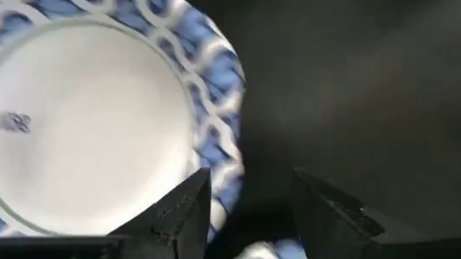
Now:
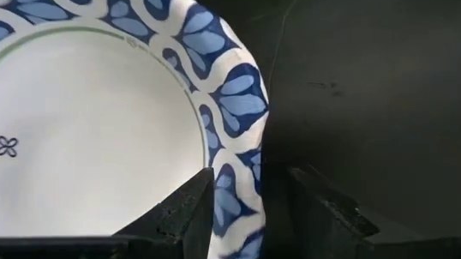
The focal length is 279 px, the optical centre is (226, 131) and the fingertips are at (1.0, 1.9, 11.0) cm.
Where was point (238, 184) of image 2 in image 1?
[222, 139]
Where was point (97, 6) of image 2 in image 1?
[106, 4]
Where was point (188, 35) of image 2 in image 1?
[182, 28]
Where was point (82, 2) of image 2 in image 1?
[94, 0]
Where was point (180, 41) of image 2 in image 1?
[175, 33]
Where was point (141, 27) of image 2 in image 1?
[143, 23]
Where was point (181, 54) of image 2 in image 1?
[175, 44]
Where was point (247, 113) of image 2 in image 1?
[228, 86]
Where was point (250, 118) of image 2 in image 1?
[231, 89]
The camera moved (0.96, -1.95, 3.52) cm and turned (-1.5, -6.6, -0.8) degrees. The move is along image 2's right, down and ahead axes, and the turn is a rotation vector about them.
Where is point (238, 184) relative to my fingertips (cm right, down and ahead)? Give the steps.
In image 1: (222, 139)
Lens distortion: small
Without the rotation = (222, 139) rotated by (1.5, 6.6, 0.8) degrees = (254, 132)
Parallax in y = 132 − 184 = -52 px
Pixels from centre = 132 − 131 = 1 px
Depth = (focal length × move down − pixels from centre × move ahead) / parallax = (279 × (-1.95) − 1 × 3.52) / (-52) = (-544.05 − 3.52) / (-52) = -547.57 / (-52) = 10.5 cm
Right of the camera = (x − centre x) × depth / focal length = (238 − 226) × 10.5 / 279 = 0.5 cm
Down from the camera = (y − centre y) × depth / focal length = (184 − 131) × 10.5 / 279 = 2.0 cm
Offset = (right, down, depth) − fingertips = (0.5, 2.0, 10.5) − (1.0, 1.9, 11.0) = (-0.5, 0.1, -0.5) cm
Between the fingers? yes
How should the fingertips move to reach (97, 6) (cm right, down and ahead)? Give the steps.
In image 1: (106, 4)
Lens distortion: small
Without the rotation = (106, 4) rotated by (1.5, 6.6, 0.8) degrees = (143, -1)
Parallax in x = 143 − 97 = 46 px
Pixels from centre = 143 − 226 = -83 px
Depth = (focal length × move right − pixels from centre × move ahead) / parallax = (279 × 0.96 − (-83) × 3.52) / 46 = (267.84 − (-292.16)) / 46 = 560 / 46 = 12.2 cm
Right of the camera = (x − centre x) × depth / focal length = (97 − 226) × 12.2 / 279 = -5.6 cm
Down from the camera = (y − centre y) × depth / focal length = (6 − 131) × 12.2 / 279 = -5.5 cm
Offset = (right, down, depth) − fingertips = (-5.6, -5.5, 12.2) − (1.0, 1.9, 11.0) = (-6.6, -7.4, 1.2) cm
Between the fingers? no
